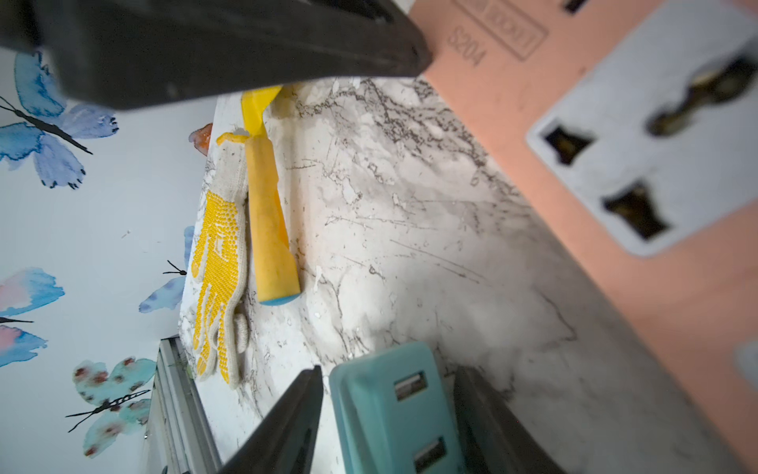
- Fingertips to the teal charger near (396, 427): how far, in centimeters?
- 1.4 cm
